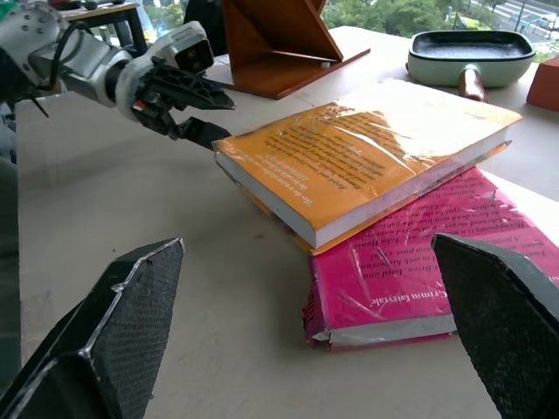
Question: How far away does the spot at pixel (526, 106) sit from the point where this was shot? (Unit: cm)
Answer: Around 43.9 centimetres

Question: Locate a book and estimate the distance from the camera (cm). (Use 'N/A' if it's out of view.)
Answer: (368, 148), 27.7 centimetres

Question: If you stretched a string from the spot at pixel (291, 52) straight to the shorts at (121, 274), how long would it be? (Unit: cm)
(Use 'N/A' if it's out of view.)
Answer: N/A

